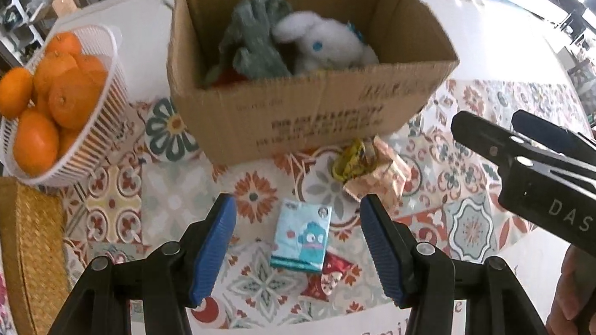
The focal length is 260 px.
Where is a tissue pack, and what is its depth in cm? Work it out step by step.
Pixel: (301, 239)
Endpoints: (274, 231), (328, 241)
Size in the image = √((328 − 274)² + (241 − 231)²) = 55 px
Real size ≈ 5.3 cm
Depth = focal length × real size ÷ size in the image = 260 × 5.3 ÷ 55 = 25.1 cm
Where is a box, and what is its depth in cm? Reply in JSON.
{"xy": [301, 117], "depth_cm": 21.0}
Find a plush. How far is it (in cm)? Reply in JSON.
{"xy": [326, 45], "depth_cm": 26.7}
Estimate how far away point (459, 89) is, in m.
0.37
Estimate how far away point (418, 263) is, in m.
0.07
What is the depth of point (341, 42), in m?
0.27
